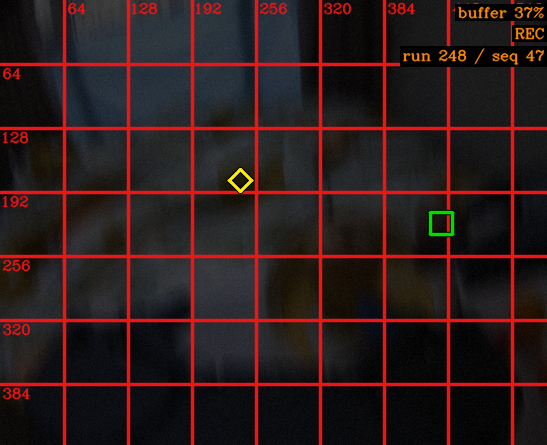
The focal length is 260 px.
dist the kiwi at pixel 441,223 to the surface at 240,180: 50 cm
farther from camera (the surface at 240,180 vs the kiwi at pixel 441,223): the surface at 240,180
